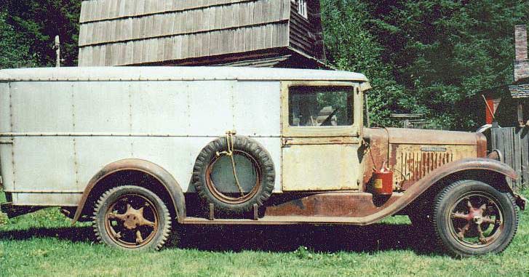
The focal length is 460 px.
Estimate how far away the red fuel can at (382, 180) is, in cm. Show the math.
Edges: (383, 162), (383, 195)
True span: about 39.2 cm
Span in pixels = 195 - 162 = 33 px
Depth = focal length * true span / span in pixels = 460 * 39.2 / 33 = 546.4 cm
